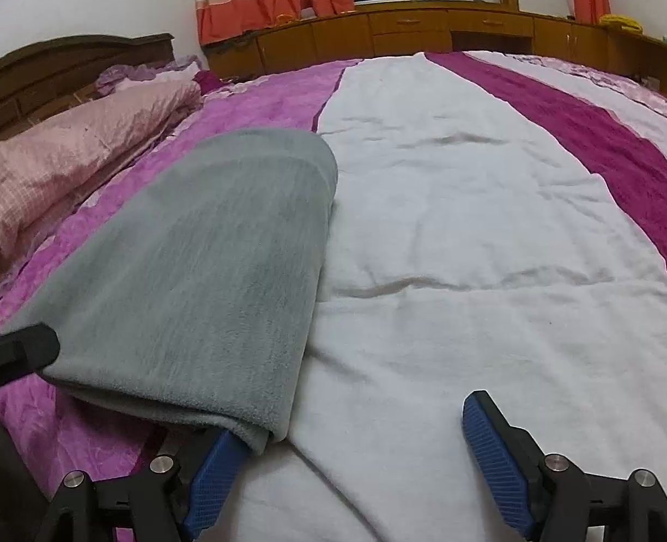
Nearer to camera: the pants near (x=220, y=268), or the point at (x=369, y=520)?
The point at (x=369, y=520)

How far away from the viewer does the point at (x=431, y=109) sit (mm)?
409 millimetres

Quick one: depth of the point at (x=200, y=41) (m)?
1.863 metres

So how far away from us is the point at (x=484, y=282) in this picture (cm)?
14.9 centimetres

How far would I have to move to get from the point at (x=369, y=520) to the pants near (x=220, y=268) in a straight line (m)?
0.105 metres

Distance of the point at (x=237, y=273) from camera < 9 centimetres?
No

